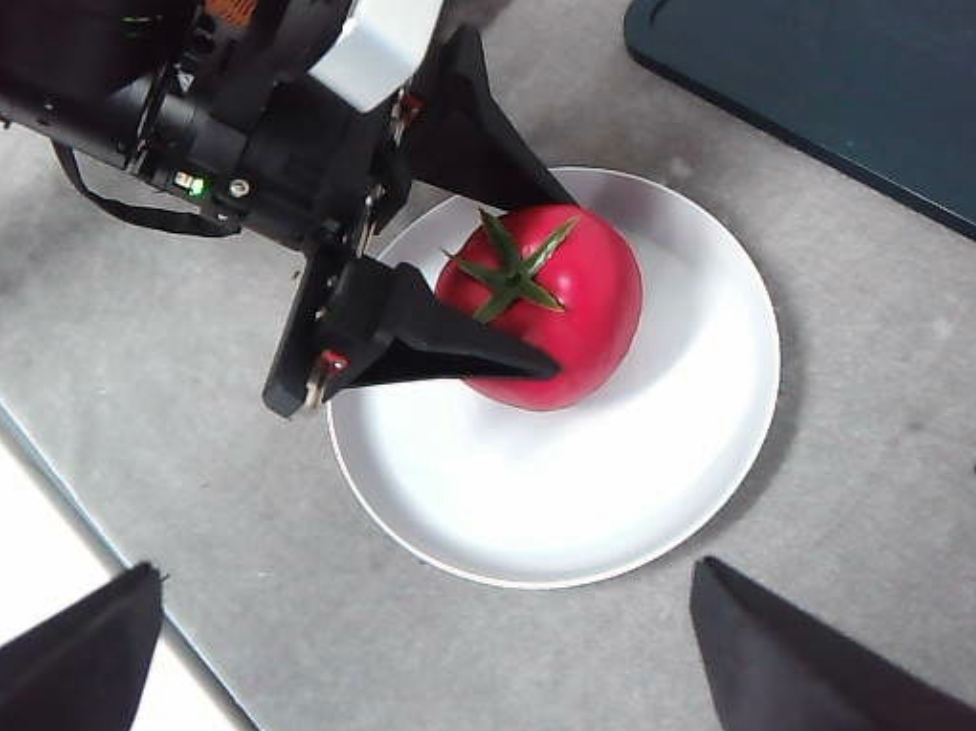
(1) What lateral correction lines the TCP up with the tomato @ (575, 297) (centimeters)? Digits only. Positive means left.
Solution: -5.2
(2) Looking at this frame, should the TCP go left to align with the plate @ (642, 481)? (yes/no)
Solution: No
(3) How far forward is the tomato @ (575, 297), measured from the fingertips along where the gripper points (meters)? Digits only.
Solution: 0.191
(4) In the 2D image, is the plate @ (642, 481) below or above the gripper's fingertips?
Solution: Above
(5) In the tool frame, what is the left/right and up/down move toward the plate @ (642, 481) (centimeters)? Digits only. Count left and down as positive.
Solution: (-8.4, 8.7)
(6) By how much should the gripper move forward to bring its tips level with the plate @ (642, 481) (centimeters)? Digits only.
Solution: 19.6
